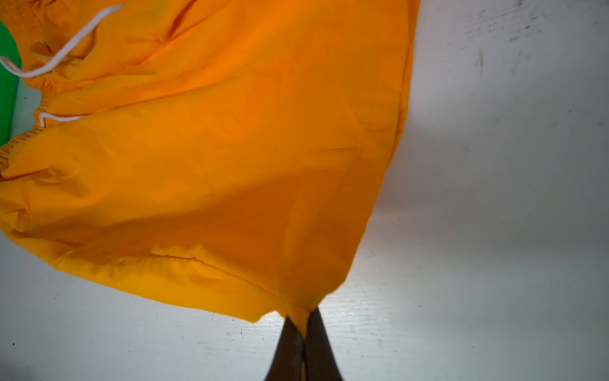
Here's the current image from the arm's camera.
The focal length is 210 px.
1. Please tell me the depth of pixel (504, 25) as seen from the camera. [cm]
Approx. 15.3cm
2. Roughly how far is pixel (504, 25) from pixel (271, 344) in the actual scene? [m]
Approx. 0.302m
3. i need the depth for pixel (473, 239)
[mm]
Approx. 152mm
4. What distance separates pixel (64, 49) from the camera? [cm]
Approx. 26.0cm
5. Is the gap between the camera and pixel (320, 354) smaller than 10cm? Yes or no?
Yes
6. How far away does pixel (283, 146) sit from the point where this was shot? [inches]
Approx. 7.8in
